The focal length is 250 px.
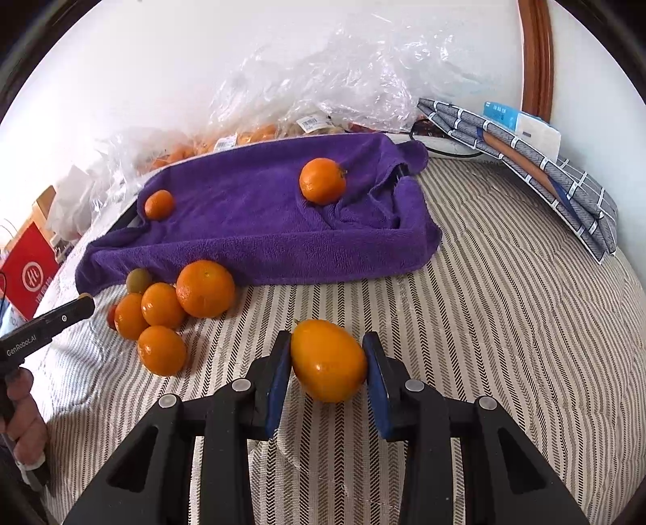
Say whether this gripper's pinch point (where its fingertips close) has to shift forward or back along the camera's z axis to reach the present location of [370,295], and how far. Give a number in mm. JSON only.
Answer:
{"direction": "forward", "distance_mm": 27}

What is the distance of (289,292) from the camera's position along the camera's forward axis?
0.540ft

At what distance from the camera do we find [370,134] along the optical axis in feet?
0.877

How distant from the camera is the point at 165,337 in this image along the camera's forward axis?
122mm

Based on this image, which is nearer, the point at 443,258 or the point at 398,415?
the point at 398,415

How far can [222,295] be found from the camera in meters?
0.145

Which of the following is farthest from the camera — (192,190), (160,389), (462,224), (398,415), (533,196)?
(192,190)

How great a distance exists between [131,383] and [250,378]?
0.409 ft

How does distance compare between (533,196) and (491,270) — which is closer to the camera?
(491,270)

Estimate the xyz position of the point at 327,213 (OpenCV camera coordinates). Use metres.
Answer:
(0.000, -0.051, 0.203)

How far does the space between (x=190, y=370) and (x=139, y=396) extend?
4.7 centimetres

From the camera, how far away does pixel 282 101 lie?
355mm

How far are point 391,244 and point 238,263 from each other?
0.098 meters

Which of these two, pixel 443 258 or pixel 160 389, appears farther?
pixel 443 258

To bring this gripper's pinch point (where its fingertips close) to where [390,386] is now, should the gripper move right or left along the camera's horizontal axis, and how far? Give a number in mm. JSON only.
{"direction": "right", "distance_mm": 20}

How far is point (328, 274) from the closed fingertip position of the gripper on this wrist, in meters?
0.045

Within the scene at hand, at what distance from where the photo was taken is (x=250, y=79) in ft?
1.108

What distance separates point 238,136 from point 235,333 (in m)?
0.354

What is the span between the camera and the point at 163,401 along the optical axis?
0.062 m

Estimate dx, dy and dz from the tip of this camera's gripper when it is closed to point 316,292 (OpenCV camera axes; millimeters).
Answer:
(-8, -25, 33)

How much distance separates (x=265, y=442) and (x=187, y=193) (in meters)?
0.314

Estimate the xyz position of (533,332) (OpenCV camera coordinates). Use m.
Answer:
(0.134, 0.037, 0.118)

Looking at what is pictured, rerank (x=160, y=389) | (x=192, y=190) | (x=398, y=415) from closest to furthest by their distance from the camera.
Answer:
(x=398, y=415) → (x=160, y=389) → (x=192, y=190)

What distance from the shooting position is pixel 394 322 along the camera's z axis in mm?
140

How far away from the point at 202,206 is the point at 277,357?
23.3cm

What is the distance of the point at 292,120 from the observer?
0.336m

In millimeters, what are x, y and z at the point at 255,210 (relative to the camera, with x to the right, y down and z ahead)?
(-70, -62, 229)
